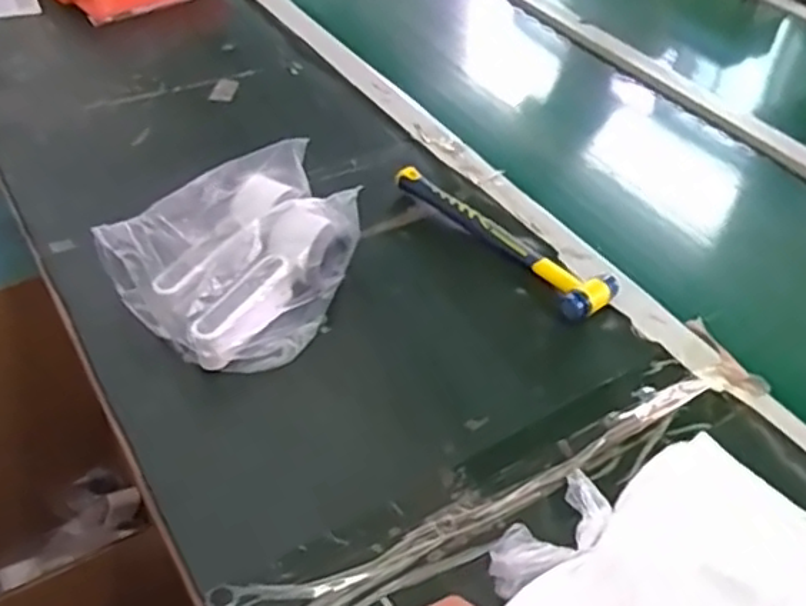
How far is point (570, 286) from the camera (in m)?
0.732
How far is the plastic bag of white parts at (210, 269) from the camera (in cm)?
66.0
